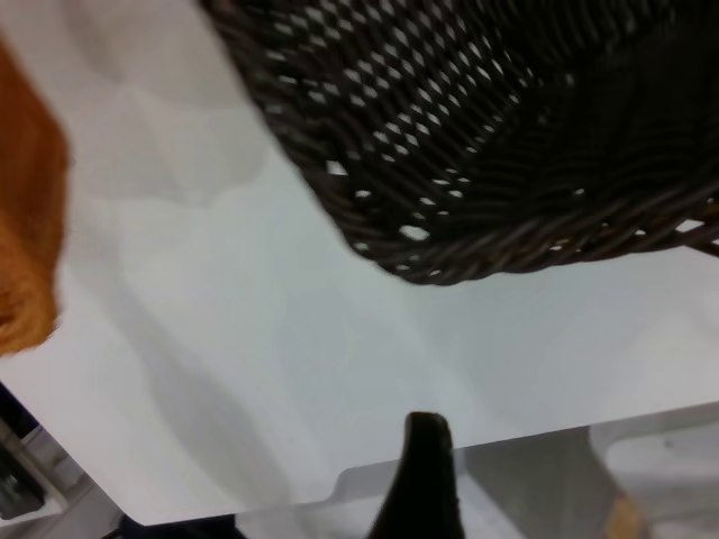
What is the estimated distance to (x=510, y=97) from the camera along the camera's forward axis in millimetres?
275

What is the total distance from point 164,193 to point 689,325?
1.041 ft

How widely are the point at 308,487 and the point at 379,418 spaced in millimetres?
146

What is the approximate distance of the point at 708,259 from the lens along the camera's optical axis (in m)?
0.274

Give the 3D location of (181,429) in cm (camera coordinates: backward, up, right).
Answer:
(-64.0, -14.4, -16.0)

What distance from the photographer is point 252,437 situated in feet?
1.878

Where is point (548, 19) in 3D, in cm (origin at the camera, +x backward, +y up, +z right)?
(-25.7, 9.5, 7.3)

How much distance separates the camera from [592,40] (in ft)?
0.828

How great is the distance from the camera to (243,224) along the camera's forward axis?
42.3cm

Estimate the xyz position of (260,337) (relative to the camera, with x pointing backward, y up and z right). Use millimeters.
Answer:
(-482, -44, -66)

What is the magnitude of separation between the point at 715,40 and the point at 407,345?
0.228 m

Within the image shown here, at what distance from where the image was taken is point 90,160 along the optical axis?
1.561ft

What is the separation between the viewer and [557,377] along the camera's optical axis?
351 millimetres

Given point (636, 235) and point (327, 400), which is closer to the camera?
point (636, 235)

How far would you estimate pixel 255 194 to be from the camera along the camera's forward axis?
1.317ft

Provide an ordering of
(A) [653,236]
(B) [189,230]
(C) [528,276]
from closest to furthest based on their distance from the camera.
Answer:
(A) [653,236]
(C) [528,276]
(B) [189,230]

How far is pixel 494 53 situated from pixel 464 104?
25mm

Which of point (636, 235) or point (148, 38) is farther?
point (148, 38)

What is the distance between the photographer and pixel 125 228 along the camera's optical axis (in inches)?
19.62

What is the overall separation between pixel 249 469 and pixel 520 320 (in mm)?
350

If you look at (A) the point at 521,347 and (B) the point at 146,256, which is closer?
(A) the point at 521,347

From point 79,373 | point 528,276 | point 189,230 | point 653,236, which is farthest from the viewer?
point 79,373

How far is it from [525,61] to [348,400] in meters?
0.267
